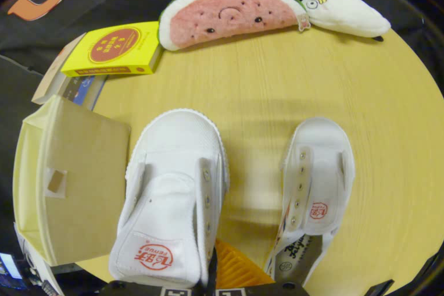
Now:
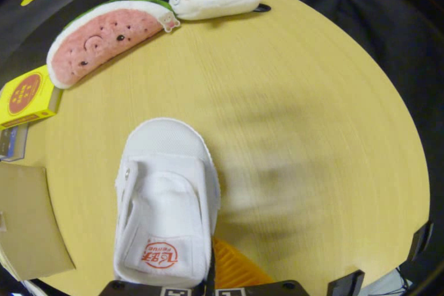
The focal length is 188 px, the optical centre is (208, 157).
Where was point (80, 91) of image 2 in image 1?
[189, 57]
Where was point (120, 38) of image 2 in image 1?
[257, 19]
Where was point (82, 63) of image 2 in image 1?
[209, 30]
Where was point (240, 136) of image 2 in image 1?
[364, 149]
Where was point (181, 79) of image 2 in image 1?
[319, 81]
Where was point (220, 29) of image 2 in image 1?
[346, 45]
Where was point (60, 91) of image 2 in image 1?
[162, 52]
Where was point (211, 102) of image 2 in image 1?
[346, 111]
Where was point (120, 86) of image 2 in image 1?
[251, 66]
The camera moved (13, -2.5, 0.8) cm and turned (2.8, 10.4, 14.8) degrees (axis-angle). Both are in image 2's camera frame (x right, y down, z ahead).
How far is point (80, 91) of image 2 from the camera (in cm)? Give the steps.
Same point in image 1: (189, 57)
Lens distortion: too large to triangulate
Estimated depth ≈ 30.9 cm
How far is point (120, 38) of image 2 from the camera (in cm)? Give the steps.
Same point in image 1: (257, 19)
Lens distortion: too large to triangulate
Estimated depth ≈ 23.5 cm
